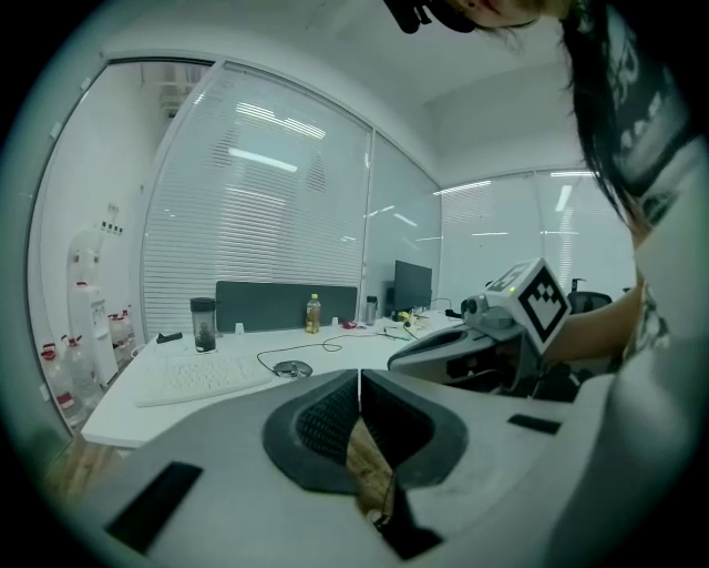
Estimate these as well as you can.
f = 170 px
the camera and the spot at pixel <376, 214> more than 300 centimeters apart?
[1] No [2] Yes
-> 1
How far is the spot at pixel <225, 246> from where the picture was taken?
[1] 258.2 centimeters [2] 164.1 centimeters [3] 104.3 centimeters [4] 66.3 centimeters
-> 4
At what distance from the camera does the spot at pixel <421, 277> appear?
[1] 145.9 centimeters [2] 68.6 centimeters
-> 1
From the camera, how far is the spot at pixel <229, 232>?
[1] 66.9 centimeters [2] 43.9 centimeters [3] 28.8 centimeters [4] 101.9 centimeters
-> 1
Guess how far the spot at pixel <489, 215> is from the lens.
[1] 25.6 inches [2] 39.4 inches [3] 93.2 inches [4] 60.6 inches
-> 4
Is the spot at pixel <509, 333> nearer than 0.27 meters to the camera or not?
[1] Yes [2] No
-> 1
